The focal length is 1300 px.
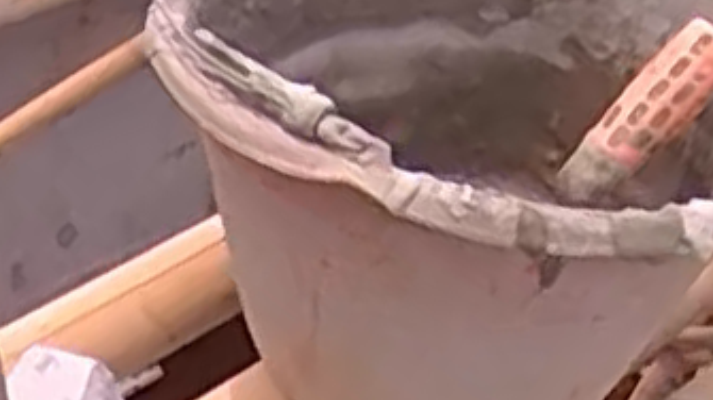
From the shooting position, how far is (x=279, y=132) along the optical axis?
1.666 feet

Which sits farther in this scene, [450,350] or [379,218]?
[450,350]

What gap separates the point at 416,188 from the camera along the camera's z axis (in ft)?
1.603

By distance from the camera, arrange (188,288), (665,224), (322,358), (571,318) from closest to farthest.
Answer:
(665,224)
(571,318)
(322,358)
(188,288)

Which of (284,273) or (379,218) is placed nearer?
(379,218)

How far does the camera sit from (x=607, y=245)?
1.578 feet

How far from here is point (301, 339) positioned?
60.9 centimetres

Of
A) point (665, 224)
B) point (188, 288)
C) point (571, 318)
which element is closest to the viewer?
point (665, 224)

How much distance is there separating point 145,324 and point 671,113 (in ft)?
1.023

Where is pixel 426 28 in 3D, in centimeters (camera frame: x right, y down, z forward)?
(3.7, -9.1, 69.9)

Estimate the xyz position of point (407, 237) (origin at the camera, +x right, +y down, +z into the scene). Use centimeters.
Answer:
(1.9, 1.4, 50.5)

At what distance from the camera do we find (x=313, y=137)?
0.500 m

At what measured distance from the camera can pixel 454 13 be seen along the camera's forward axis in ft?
2.376

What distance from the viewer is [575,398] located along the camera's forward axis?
0.592m

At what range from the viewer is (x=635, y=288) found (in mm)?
526

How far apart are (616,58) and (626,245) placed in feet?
0.739

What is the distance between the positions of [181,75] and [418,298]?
0.440 ft

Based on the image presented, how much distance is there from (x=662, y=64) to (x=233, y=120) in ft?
0.651

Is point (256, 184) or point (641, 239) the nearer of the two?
point (641, 239)

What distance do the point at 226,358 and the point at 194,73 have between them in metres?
0.241

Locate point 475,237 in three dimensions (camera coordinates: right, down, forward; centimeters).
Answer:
(4.3, 1.3, 48.8)

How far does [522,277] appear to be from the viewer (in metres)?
0.516

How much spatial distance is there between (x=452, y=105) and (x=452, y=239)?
25.3cm
